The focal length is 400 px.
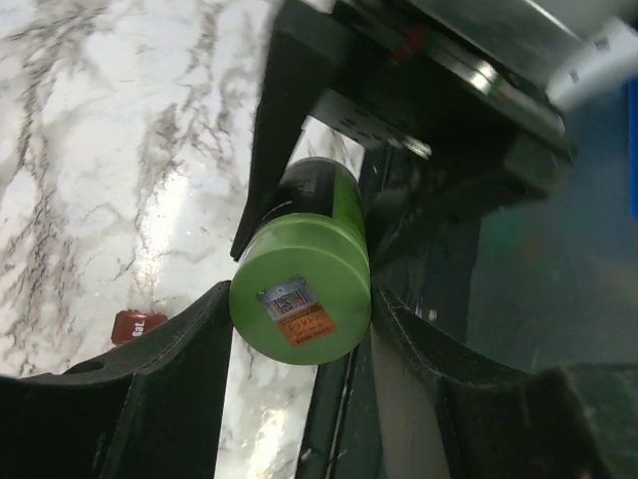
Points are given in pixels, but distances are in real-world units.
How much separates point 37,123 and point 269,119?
0.328 metres

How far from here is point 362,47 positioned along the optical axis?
0.124 metres

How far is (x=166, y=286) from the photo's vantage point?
357mm

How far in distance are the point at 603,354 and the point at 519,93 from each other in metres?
0.517

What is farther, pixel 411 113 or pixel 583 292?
pixel 583 292

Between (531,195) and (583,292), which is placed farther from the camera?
(583,292)

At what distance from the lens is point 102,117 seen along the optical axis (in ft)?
1.242

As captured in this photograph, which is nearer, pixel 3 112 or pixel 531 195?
pixel 531 195

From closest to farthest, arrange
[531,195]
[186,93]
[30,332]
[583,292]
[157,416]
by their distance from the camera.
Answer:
[157,416] → [531,195] → [30,332] → [186,93] → [583,292]

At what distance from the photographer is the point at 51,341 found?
31.8cm

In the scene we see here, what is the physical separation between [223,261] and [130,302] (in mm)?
87

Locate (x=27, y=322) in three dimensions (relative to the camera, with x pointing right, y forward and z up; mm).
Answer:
(-232, 316, -66)

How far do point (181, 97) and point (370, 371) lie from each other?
0.336 meters

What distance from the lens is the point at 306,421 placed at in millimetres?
370

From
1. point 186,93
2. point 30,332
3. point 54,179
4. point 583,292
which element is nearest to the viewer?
point 30,332

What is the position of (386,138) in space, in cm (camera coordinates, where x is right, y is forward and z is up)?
(3.1, 18.2, 4.6)

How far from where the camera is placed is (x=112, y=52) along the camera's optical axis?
39.9 centimetres

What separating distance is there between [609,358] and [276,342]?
0.533 metres

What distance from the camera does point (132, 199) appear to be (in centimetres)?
36.7

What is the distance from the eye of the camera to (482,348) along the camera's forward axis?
0.442 metres

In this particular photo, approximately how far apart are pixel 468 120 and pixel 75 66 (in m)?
0.400

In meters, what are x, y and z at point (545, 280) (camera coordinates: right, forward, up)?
(0.282, 0.497, -0.051)

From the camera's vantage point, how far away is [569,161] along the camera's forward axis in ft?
0.394
